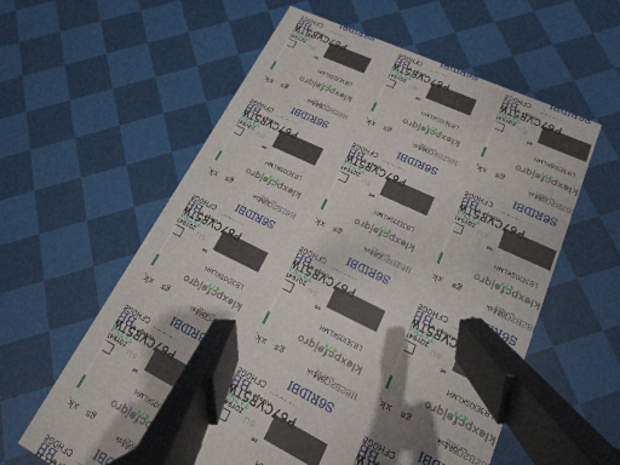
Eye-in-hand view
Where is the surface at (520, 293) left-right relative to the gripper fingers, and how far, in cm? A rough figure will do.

Roughly 10 centimetres right for the surface at (520, 293).

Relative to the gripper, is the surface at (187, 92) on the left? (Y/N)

Y

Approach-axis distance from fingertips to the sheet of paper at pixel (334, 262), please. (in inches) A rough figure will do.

Roughly 3 inches ahead of the tips.

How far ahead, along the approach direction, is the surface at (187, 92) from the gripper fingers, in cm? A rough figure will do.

I'd say 12 centimetres.

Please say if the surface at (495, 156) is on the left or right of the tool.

Right, as far as I can tell.

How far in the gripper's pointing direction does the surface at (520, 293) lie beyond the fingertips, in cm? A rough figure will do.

6 centimetres from the fingertips.

